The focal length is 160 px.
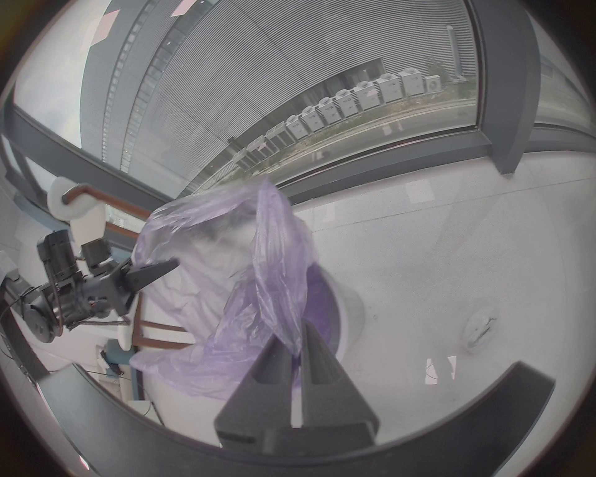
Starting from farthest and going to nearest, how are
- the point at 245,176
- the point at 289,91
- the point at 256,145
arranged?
1. the point at 245,176
2. the point at 256,145
3. the point at 289,91

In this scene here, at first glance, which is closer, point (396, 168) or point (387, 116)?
point (387, 116)

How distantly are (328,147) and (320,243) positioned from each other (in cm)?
31.8

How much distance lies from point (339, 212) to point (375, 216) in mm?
122

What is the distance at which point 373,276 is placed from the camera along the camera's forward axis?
0.40m

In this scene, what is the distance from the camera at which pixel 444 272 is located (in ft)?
0.98

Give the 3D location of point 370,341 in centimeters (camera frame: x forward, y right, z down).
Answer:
(34.4, 18.3, 25.9)

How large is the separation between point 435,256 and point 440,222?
0.309 feet

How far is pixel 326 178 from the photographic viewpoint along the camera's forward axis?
546 millimetres

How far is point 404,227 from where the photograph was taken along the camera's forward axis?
39.2 cm

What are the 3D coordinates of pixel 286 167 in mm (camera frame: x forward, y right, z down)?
(578, -43, -269)

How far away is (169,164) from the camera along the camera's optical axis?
1.820 ft

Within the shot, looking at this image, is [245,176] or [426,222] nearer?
[426,222]

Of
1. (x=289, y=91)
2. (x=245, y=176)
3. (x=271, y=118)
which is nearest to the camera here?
(x=289, y=91)

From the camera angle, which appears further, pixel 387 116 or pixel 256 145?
pixel 256 145

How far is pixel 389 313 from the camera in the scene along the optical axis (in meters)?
0.34

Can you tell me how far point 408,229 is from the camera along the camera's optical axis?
38.3 centimetres

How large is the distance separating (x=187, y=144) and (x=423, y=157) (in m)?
0.79

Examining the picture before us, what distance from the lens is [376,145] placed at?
0.45 meters

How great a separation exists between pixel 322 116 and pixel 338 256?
408 mm

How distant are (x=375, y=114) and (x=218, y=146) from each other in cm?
51.5

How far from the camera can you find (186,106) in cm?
33.6

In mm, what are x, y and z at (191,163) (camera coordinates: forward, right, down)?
(559, -436, -311)
